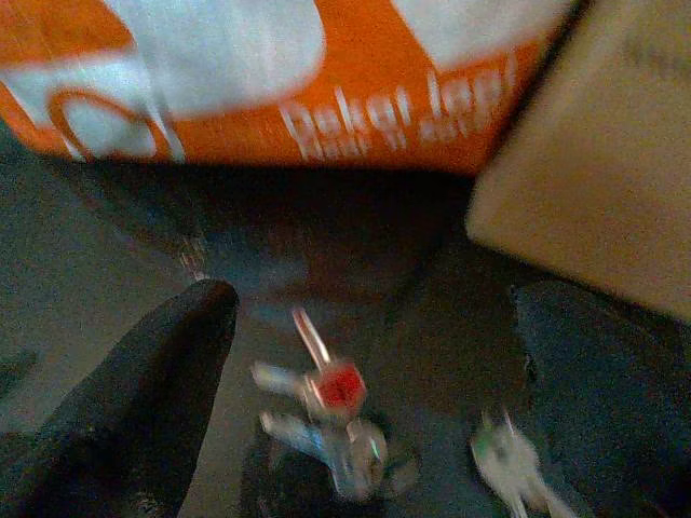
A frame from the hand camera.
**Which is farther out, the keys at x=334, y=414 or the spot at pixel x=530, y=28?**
Looks like the keys at x=334, y=414.

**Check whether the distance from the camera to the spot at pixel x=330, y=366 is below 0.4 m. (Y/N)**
Y.

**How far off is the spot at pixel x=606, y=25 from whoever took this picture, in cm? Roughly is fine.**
Roughly 12 cm.

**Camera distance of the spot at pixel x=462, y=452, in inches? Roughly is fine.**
7 in from the camera.

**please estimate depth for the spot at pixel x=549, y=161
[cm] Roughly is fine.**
The camera is 17 cm from the spot at pixel x=549, y=161.

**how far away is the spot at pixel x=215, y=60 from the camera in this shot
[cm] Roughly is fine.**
Estimated at 16 cm.

